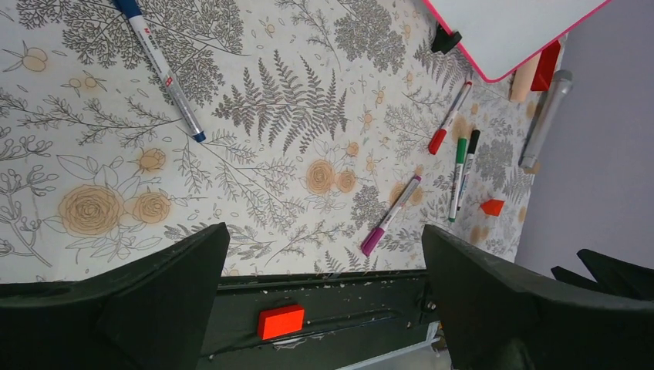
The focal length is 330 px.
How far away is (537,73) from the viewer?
637 millimetres

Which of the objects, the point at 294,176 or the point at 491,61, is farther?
the point at 491,61

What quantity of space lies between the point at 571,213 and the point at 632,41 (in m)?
0.389

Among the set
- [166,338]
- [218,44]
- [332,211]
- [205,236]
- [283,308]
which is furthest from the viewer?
[332,211]

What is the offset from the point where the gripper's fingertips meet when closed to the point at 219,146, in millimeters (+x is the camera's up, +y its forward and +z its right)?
(57, 150, -96)

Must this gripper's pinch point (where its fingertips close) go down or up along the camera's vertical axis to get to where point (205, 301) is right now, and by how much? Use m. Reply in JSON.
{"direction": "down", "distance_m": 0.023}

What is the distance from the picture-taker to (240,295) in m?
0.336

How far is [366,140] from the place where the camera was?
41.4 centimetres

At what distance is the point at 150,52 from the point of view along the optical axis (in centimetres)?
24.5

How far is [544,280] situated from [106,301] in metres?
0.101

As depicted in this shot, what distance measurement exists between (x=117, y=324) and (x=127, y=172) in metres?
0.219

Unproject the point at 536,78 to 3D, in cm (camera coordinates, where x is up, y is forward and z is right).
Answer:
(21.6, 64.3, 40.7)

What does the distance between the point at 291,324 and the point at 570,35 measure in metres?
0.912

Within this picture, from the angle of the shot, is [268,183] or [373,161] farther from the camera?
[373,161]

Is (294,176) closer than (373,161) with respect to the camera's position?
Yes

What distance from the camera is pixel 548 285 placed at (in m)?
0.080

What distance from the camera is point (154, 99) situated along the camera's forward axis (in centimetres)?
26.0

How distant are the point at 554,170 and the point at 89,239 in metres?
0.892

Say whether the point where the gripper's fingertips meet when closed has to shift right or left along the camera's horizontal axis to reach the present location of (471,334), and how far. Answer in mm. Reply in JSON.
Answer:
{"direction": "right", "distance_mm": 44}

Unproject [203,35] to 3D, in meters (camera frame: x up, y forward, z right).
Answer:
(0.127, 0.275, -0.104)

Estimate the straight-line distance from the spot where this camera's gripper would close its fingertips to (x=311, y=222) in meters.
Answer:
0.233

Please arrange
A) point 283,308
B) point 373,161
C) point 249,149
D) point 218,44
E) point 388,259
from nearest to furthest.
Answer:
point 218,44
point 249,149
point 283,308
point 373,161
point 388,259

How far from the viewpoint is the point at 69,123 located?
22.9 cm

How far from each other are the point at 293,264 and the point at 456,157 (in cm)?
33.6

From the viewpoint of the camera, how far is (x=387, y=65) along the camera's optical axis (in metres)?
0.414

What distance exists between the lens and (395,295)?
1.655 feet

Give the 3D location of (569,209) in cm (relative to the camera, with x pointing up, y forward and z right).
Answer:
(-4.7, 74.8, 54.9)
